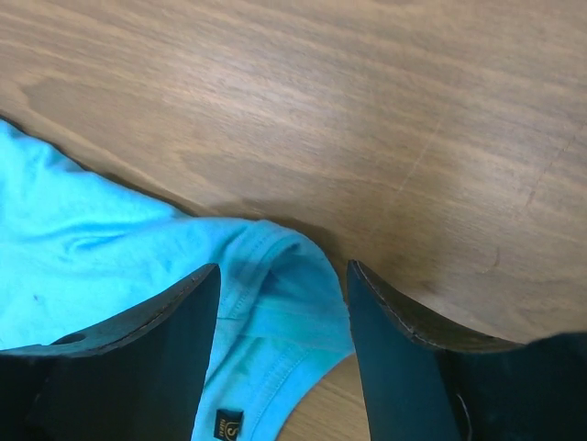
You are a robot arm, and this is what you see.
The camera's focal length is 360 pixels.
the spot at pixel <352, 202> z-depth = 16.3 cm.
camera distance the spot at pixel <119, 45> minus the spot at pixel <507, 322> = 2.4 cm.
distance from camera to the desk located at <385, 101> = 14.9 cm.
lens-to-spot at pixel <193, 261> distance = 17.7 cm.
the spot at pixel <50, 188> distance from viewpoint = 20.4 cm.
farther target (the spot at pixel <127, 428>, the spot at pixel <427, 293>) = The spot at pixel <427, 293>.
